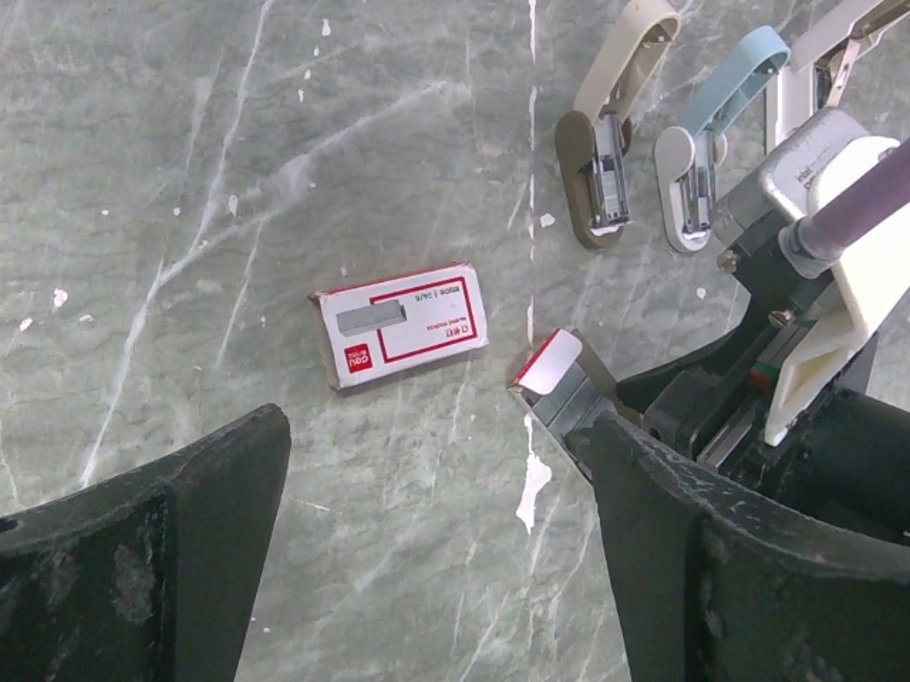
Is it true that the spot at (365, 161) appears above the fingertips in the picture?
yes
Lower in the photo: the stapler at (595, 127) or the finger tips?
the finger tips
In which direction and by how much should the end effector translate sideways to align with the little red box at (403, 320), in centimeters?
left by 1.8 centimeters
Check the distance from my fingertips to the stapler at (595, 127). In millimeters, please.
189 millimeters
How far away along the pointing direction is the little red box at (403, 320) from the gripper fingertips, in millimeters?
84 millimeters
